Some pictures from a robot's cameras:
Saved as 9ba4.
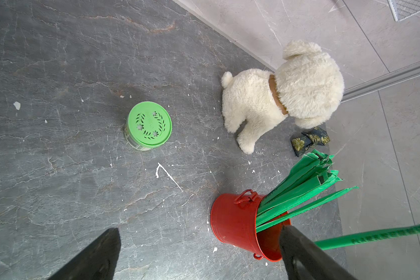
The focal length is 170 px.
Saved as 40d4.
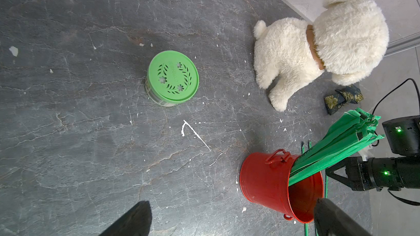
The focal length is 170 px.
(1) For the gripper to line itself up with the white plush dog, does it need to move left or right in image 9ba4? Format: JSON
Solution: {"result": "right"}
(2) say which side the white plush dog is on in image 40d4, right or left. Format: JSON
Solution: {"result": "right"}
